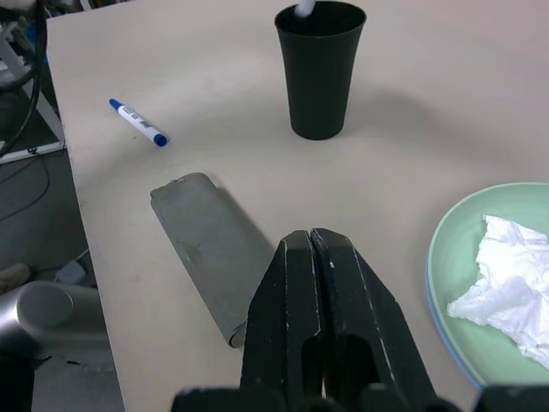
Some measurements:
Q1. What's the range from the camera to the blue-capped marker near (138, 122)? (Unit: centimeters) A rough figure will do. Digits only.
A1. 41

Q2. Which of point (531, 217) or point (316, 248) is the shorter distance from the camera?
A2. point (316, 248)

Q3. Depth comparison between point (114, 144) and point (190, 260): which is farther?
A3. point (114, 144)

Q4. camera to point (175, 309) distance pls
(Unit: centimeters) A rough figure will do. Digits only.
A4. 26

